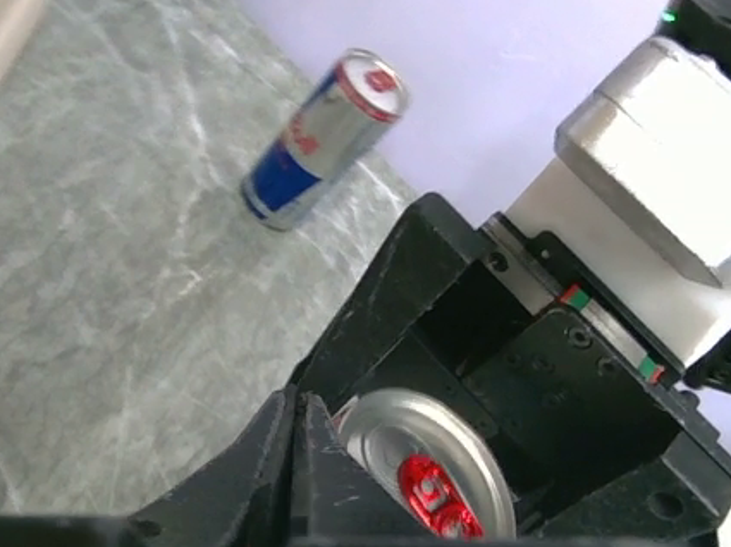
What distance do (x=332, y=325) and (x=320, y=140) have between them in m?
0.273

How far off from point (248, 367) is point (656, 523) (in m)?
0.305

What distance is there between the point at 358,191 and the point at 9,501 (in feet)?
1.236

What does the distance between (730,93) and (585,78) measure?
0.475 meters

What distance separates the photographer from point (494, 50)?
580 millimetres

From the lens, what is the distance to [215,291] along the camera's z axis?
17.29 inches

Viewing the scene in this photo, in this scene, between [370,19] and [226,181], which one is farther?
[370,19]

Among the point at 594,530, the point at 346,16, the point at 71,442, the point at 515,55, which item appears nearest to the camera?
the point at 594,530

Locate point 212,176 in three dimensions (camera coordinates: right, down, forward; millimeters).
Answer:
(-111, -70, 489)

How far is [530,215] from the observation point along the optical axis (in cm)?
17.4

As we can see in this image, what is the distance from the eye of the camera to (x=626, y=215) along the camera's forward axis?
0.143m

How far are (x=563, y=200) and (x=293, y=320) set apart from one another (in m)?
0.322

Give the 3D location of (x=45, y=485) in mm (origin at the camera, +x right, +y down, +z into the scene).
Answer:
(-157, 104, 313)

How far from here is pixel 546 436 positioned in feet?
0.612

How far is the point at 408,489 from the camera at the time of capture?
158 millimetres

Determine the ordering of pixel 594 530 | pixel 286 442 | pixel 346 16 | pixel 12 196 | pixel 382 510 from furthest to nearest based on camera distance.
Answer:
pixel 346 16 → pixel 12 196 → pixel 594 530 → pixel 286 442 → pixel 382 510

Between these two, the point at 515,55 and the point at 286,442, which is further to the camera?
the point at 515,55

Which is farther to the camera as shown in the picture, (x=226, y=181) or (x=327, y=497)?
(x=226, y=181)

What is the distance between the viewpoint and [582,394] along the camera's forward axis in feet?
0.566

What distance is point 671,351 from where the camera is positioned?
165 mm

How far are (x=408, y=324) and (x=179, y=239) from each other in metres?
0.303

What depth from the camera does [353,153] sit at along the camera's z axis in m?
0.444

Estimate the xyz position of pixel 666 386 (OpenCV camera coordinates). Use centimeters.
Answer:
(7.4, 2.8, 16.7)
